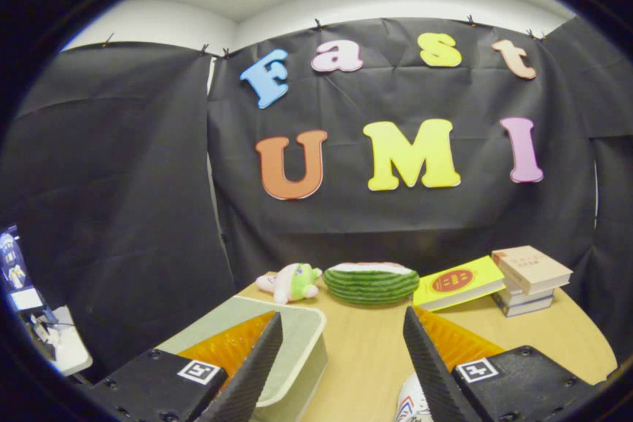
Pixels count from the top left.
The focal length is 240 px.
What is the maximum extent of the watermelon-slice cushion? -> It's 28 cm long.
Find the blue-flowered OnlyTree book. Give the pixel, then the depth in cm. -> This photo doesn't show any blue-flowered OnlyTree book.
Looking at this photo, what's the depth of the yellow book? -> That's 59 cm.
